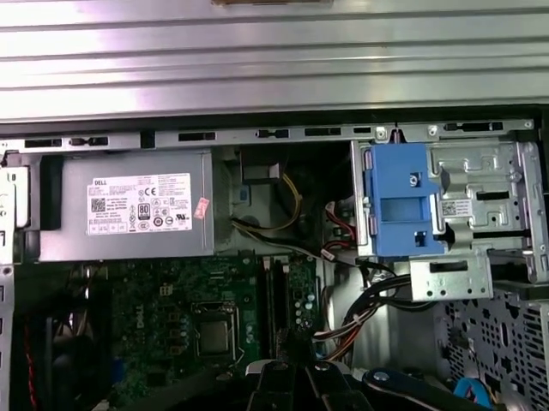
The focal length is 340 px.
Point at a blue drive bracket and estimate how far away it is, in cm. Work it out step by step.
Location: (401, 188)
Edge pixels: (399, 144), (407, 255)
Size in the image = √((407 - 399)² + (255 - 144)²) = 111 px
True size ≈ 8.0 cm
Depth = focal length × true size / size in the image = 340 × 8.0 / 111 = 24.5 cm
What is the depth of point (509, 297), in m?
0.28
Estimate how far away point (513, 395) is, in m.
0.29
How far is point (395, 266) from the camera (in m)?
0.35
